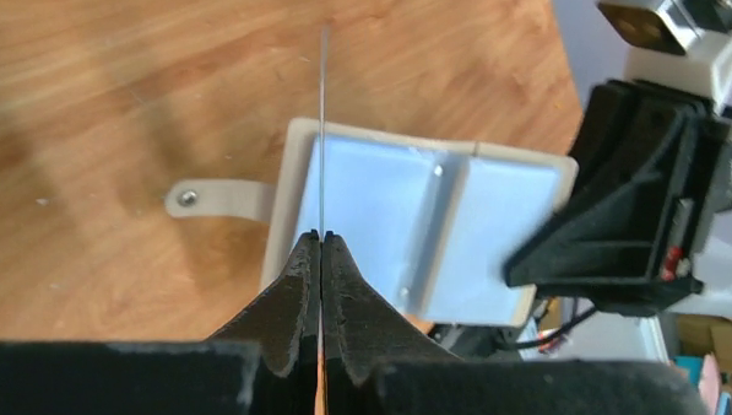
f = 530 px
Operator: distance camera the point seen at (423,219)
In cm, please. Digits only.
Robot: 27.5
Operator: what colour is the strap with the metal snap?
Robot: Beige
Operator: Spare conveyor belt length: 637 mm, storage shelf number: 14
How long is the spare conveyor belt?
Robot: The spare conveyor belt is 637 mm long.
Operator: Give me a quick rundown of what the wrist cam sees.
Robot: A beige-edged, wallet-like item with pale blue inner panels lies open on a wood-grain surface, with a strap and metal snap sticking out to the left. Dark gripper fingers come in from the bottom, with a thin straight line extending up from their tips. Another black mechanical part is at the right, with some blurry clutter in the lower right corner.
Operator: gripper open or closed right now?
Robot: Closed
